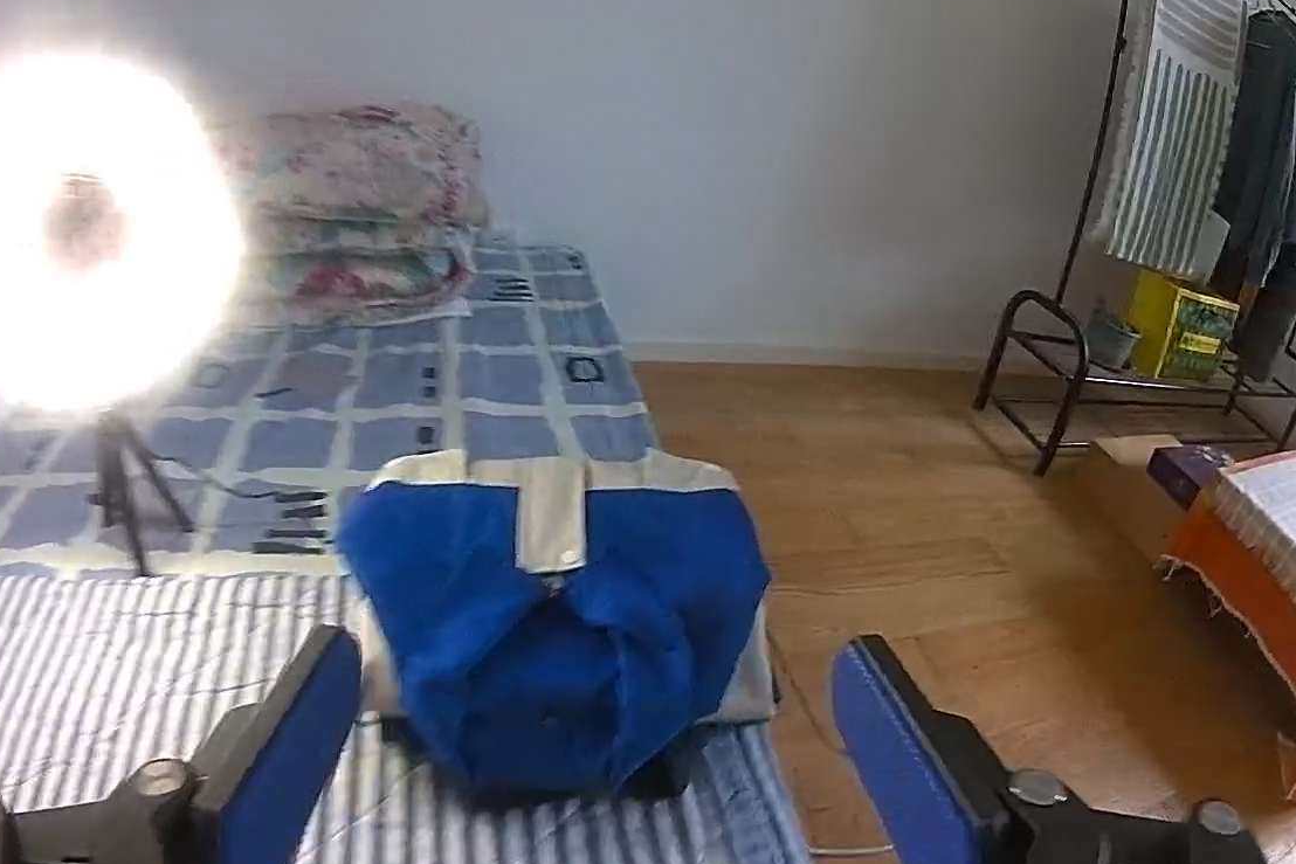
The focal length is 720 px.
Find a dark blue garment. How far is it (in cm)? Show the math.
Location: (549, 684)
Edges: (384, 634), (746, 642)
Apparent span = √((746 − 384)² + (642 − 634)²) = 362 px
Real span ≈ 26.6 cm
Depth = focal length × real span ÷ apparent span = 720 × 26.6 ÷ 362 = 52.9 cm
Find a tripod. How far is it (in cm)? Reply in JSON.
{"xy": [119, 435], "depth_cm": 61.5}
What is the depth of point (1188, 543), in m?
1.133
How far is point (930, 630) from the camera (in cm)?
110.1
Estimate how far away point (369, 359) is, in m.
1.075
